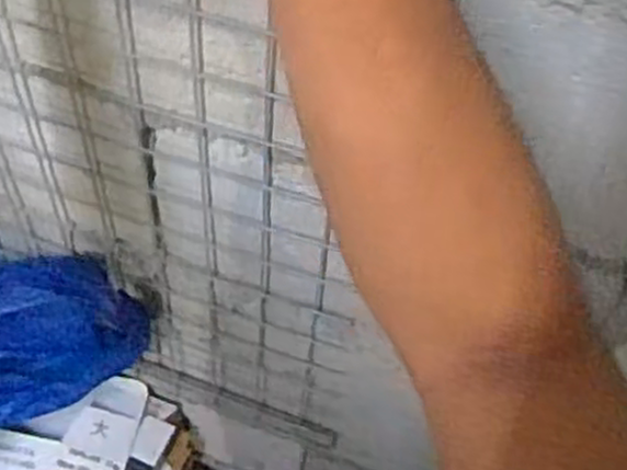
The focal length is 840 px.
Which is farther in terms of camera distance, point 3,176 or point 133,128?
point 3,176

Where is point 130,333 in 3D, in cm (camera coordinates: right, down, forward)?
(-20.2, 10.9, 92.5)

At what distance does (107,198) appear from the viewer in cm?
78.2

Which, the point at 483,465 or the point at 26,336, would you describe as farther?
the point at 26,336

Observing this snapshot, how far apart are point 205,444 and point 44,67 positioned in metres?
0.719

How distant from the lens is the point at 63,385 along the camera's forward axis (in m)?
0.947

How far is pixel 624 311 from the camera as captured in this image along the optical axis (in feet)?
2.144

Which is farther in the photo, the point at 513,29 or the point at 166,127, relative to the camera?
the point at 166,127

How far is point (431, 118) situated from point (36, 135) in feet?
1.703

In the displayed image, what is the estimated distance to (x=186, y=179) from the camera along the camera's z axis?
2.394 ft

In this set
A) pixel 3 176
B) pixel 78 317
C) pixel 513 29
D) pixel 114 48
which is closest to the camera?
pixel 513 29

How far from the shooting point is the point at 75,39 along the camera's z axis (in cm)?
62.5

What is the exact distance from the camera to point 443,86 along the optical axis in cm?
29.6

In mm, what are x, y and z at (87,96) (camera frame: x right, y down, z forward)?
(-184, -112, 673)

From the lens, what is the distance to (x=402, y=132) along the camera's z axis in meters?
0.303

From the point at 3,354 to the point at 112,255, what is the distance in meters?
0.190

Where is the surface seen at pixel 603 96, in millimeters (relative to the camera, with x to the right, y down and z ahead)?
(170, -81, 498)

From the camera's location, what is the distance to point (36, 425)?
42.45 inches

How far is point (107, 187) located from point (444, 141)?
0.524 metres

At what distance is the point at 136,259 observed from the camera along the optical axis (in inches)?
33.91

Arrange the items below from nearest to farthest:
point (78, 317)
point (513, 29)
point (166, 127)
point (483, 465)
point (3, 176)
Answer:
point (483, 465)
point (513, 29)
point (166, 127)
point (3, 176)
point (78, 317)

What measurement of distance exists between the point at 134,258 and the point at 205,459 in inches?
20.02

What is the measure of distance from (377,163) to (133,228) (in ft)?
1.790
